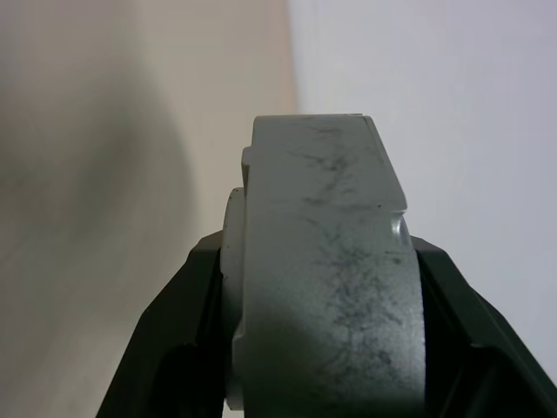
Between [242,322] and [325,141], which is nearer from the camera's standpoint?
[242,322]

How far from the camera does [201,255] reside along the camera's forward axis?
0.076 metres

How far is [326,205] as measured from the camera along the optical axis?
67mm

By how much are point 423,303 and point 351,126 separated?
0.046 meters

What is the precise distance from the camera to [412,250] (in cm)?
6.5

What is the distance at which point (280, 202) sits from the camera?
6.8 cm

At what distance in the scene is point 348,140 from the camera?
0.083m

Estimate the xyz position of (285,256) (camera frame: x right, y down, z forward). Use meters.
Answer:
(0.001, 0.008, 0.062)

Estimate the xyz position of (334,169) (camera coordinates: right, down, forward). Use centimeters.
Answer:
(1.2, -0.9, 7.5)

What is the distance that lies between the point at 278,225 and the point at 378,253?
1.9cm

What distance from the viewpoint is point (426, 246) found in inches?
3.16

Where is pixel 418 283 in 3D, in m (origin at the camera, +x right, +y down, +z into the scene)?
(0.026, 0.013, 0.063)

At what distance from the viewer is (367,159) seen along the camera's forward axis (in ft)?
0.255

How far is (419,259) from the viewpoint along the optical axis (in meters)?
0.075

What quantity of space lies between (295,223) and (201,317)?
0.95 inches

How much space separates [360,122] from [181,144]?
0.115 metres

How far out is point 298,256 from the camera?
0.062 m

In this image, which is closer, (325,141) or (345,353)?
(345,353)
